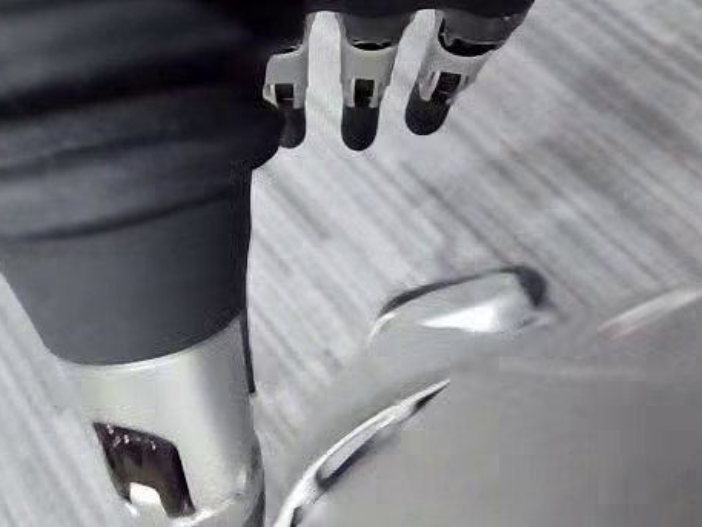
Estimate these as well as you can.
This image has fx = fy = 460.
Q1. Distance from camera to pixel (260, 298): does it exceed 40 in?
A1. no

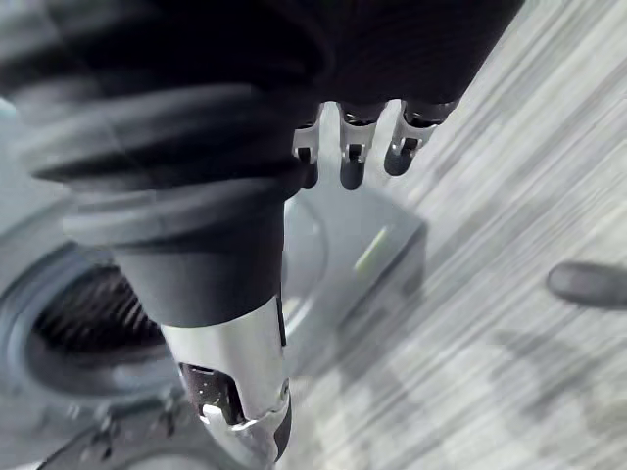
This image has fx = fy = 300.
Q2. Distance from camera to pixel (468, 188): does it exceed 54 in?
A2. no

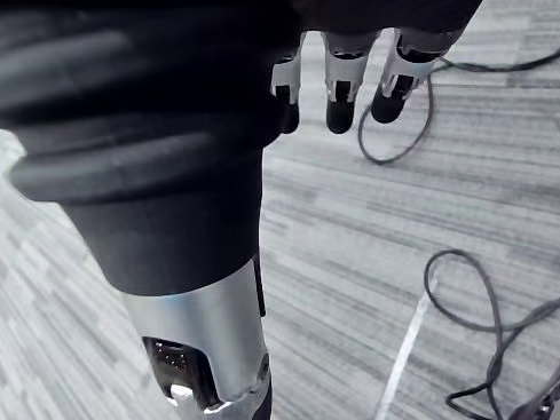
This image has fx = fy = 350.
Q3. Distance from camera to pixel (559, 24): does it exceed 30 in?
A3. no

